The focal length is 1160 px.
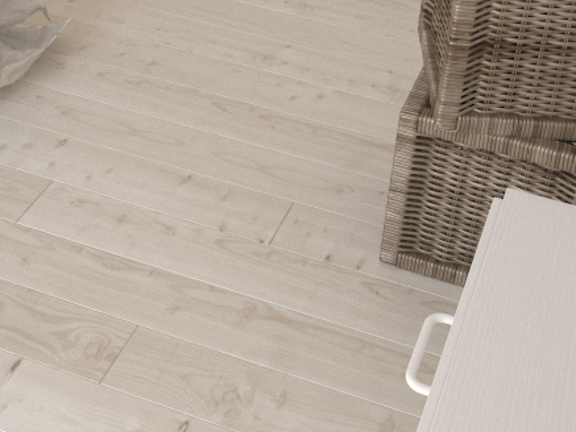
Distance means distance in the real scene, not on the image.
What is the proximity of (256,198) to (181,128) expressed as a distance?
0.72 feet

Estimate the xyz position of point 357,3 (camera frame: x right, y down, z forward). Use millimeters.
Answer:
(144, -433, 2364)

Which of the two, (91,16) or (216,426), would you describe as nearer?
(216,426)

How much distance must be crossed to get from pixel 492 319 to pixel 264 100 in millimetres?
1090

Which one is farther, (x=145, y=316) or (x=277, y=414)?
(x=145, y=316)

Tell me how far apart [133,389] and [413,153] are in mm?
480

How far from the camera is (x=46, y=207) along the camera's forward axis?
1792 mm

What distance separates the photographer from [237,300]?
1671 mm

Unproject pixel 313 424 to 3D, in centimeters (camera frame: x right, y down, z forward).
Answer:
(3, 25, 151)

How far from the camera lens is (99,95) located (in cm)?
203

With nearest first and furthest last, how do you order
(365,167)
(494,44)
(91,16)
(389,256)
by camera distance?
(494,44) < (389,256) < (365,167) < (91,16)

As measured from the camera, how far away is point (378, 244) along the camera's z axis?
179cm

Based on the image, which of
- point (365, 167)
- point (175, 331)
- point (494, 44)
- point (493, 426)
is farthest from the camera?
point (365, 167)

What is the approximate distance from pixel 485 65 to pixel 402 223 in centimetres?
30

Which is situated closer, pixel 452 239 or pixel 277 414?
pixel 277 414

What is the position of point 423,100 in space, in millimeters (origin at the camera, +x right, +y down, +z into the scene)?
(188, -158, 1607)

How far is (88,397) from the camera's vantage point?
4.99 ft

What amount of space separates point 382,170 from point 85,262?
52cm

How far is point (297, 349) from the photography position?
161 centimetres

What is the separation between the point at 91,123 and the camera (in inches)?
77.5

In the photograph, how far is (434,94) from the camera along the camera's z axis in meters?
1.58

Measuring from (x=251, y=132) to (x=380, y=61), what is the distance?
35 centimetres

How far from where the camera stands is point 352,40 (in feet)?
7.37
